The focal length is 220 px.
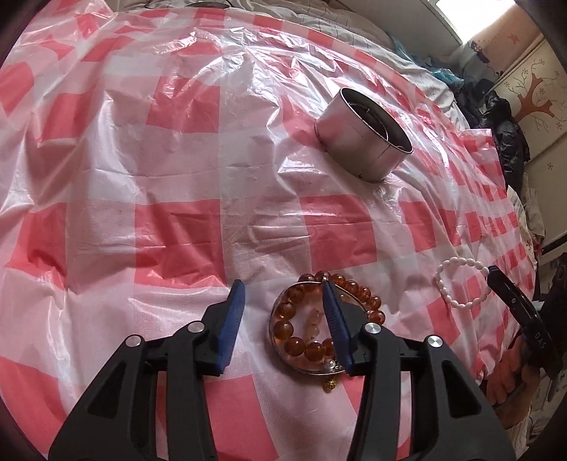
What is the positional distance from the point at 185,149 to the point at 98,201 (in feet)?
0.222

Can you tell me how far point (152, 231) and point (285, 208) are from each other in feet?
0.280

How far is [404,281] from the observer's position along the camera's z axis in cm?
16.5

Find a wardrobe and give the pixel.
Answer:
(531, 106)

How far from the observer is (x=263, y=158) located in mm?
147

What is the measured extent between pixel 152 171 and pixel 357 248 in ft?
0.494

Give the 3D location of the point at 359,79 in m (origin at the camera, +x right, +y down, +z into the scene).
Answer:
(0.146, -0.283, 0.317)

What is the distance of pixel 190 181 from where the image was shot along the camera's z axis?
12.8 centimetres

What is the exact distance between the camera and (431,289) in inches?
6.90

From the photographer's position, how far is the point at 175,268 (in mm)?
114

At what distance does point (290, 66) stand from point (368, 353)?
0.985 ft

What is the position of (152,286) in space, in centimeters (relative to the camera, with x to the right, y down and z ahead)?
(-7.0, 3.0, 10.1)

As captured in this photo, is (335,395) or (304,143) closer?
(335,395)

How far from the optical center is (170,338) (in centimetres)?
7.4

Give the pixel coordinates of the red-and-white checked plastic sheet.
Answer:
[176, 227]

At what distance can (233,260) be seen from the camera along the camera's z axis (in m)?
0.128

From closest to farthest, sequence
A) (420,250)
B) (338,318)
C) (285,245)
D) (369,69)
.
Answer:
1. (338,318)
2. (285,245)
3. (420,250)
4. (369,69)

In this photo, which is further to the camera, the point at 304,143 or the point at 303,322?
the point at 304,143

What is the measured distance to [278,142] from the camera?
0.511 ft

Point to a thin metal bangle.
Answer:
(296, 331)
